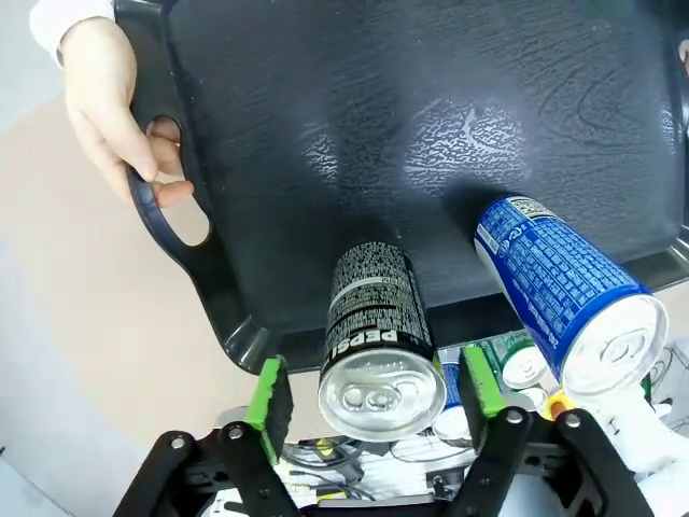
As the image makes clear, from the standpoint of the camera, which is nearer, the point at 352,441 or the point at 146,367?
the point at 146,367

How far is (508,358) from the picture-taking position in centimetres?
33.9

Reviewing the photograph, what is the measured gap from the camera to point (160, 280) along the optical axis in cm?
46.6

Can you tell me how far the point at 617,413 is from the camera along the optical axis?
594 mm

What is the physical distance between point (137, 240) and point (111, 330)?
16.5 centimetres

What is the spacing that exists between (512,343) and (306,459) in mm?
620

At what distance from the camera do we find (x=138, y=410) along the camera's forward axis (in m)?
0.578

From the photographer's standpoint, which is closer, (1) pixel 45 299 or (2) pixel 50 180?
(2) pixel 50 180

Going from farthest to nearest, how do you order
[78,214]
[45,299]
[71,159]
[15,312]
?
[15,312] > [45,299] > [78,214] > [71,159]

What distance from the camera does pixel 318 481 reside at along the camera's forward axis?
0.818 meters

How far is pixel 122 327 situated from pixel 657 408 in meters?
0.998

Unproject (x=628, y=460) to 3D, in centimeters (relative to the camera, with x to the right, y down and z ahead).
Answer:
(53.4, 36.9, 52.5)

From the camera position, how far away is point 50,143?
0.386 meters

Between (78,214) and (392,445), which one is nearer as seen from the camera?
(78,214)

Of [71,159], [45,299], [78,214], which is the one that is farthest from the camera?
[45,299]

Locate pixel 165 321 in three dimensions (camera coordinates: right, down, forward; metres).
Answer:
(-0.244, 0.079, 0.493)

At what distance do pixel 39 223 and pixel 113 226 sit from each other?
14.1cm

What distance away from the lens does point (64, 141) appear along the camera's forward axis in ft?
1.267

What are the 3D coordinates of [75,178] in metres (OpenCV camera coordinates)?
(-0.341, -0.109, 0.407)

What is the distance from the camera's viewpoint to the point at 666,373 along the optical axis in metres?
0.611

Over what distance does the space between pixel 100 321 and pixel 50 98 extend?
325mm

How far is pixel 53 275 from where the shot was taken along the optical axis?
468 millimetres

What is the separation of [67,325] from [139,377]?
0.146 m
